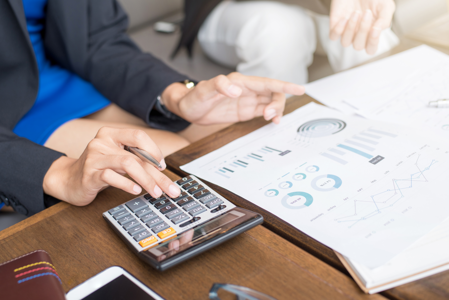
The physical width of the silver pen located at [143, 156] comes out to 1 centimetre.
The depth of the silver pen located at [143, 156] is 56 centimetres.
